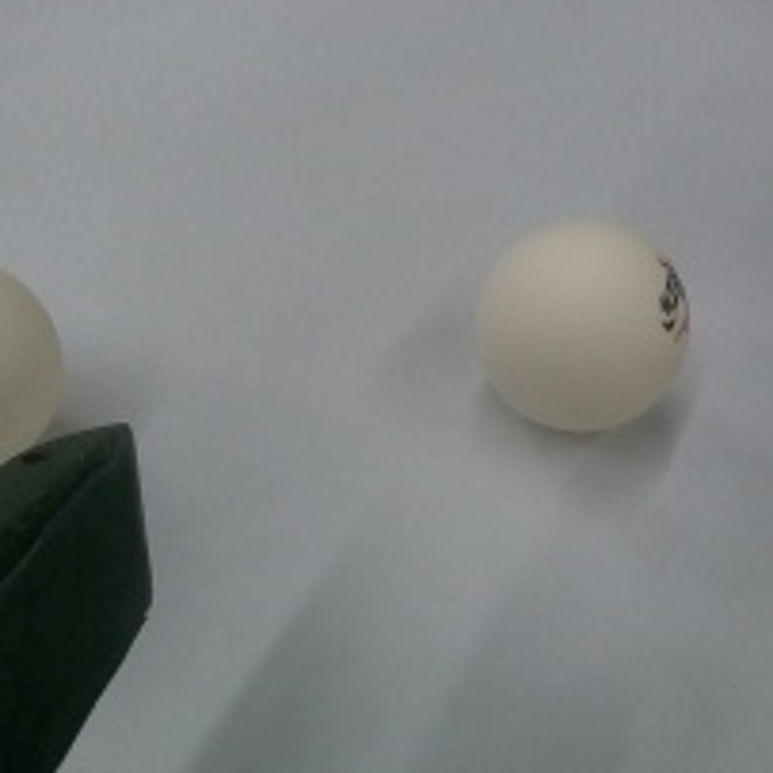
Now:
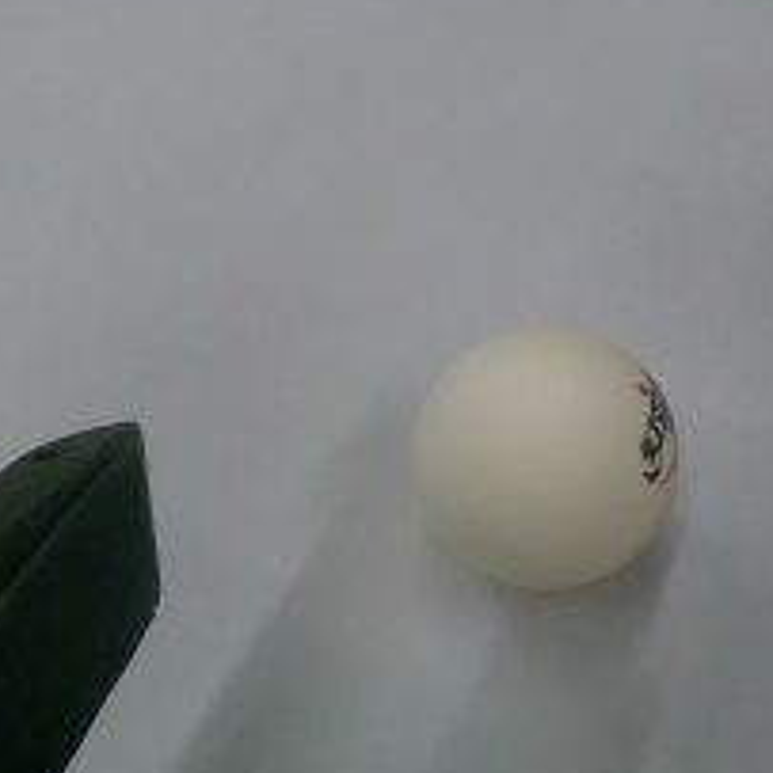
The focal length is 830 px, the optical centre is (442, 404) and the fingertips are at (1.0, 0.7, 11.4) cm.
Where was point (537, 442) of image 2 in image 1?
[578, 296]
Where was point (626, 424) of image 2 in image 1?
[648, 286]
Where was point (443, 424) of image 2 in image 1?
[502, 292]
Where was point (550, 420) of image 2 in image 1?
[588, 279]
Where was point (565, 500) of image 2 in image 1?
[599, 343]
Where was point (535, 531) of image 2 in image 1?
[573, 371]
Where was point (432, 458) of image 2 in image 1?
[491, 321]
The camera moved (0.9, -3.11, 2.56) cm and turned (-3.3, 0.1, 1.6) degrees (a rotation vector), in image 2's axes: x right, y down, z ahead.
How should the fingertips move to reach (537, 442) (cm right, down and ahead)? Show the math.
Match in image 1: (578, 296)
Lens distortion: small
With the camera's turn undone = (578, 296) rotated by (3.3, -0.1, -1.6) degrees = (574, 243)
Shift in y = 243 − 442 = -199 px
Pixels from centre = 243 − 404 = -161 px
Depth = (focal length × move down − pixels from centre × move ahead) / shift = (830 × (-3.11) − (-161) × 2.56) / (-199) = (-2581.3 − (-412.16)) / (-199) = -2169.14 / (-199) = 10.9 cm
Right of the camera = (x − centre x) × depth / focal length = (537 − 442) × 10.9 / 830 = 1.2 cm
Down from the camera = (y − centre y) × depth / focal length = (442 − 404) × 10.9 / 830 = 0.5 cm
Offset = (right, down, depth) − fingertips = (1.2, 0.5, 10.9) − (1.0, 0.7, 11.4) = (0.2, -0.2, -0.5) cm
If I closed now, would that point be between the fingertips? yes
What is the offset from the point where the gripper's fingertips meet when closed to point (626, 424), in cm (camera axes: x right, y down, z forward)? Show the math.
Match in image 1: (648, 286)
Lens distortion: small
With the camera's turn undone = (648, 286) rotated by (3.3, -0.1, -1.6) degrees = (644, 231)
Shift in y = 231 − 424 = -193 px
Pixels from centre = 231 − 404 = -173 px
Depth = (focal length × move down − pixels from centre × move ahead) / shift = (830 × (-3.11) − (-173) × 2.56) / (-193) = (-2581.3 − (-442.88)) / (-193) = -2138.42 / (-193) = 11.1 cm
Right of the camera = (x − centre x) × depth / focal length = (626 − 442) × 11.1 / 830 = 2.5 cm
Down from the camera = (y − centre y) × depth / focal length = (424 − 404) × 11.1 / 830 = 0.3 cm
Offset = (right, down, depth) − fingertips = (2.5, 0.3, 11.1) − (1.0, 0.7, 11.4) = (1.5, -0.4, -0.3) cm
If I closed now, would that point be between the fingertips? yes
